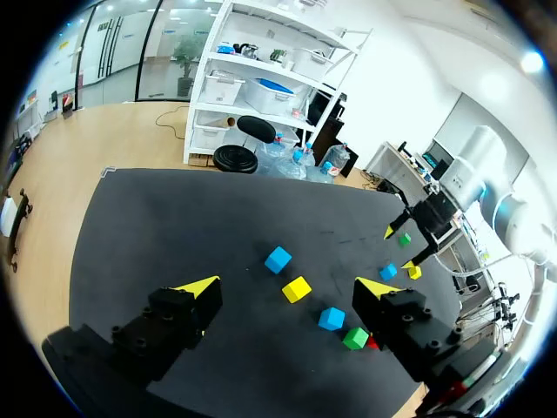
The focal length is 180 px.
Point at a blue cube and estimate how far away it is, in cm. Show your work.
Location: (278, 259)
Edges: (269, 269), (286, 250)
Span in the image = sqrt((286 - 269)^2 + (269 - 250)^2) = 25 px
Actual span: about 4.2 cm
Depth = focal length * actual span / span in the image = 180 * 4.2 / 25 = 30.2 cm
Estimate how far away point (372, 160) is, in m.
2.651
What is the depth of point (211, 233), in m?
0.300
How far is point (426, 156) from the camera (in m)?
2.427
